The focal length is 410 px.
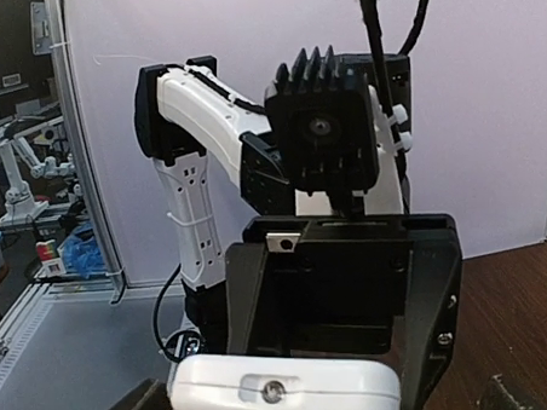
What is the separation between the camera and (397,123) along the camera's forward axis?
0.22 meters

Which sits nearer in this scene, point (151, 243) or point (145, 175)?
point (145, 175)

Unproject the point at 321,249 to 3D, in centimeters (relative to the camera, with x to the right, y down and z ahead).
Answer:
(2.1, 2.0, 17.8)

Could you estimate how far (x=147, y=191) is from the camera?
0.79 m

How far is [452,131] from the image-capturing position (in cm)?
75.2

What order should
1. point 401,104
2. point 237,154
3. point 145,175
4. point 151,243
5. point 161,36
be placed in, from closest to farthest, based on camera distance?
point 401,104 < point 237,154 < point 161,36 < point 145,175 < point 151,243

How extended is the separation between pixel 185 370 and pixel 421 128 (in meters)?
0.75

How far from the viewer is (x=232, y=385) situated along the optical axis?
0.277 ft

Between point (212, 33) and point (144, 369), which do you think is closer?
point (144, 369)

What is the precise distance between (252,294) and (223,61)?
0.61m

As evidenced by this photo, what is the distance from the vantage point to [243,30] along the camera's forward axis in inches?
26.54

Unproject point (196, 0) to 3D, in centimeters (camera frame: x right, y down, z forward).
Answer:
(-14.2, -35.5, 65.2)

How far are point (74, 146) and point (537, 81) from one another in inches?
37.77

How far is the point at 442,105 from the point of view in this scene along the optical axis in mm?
731

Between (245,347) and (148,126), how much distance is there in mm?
374

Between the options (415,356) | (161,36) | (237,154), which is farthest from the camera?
(161,36)

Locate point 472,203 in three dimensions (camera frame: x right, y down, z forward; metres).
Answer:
(0.427, 0.000, 0.813)

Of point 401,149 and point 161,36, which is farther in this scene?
point 161,36

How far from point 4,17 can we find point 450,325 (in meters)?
0.87

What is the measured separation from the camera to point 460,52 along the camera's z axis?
2.262ft

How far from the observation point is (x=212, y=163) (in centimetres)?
77.3

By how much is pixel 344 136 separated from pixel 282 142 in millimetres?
23

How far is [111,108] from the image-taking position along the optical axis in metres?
0.72
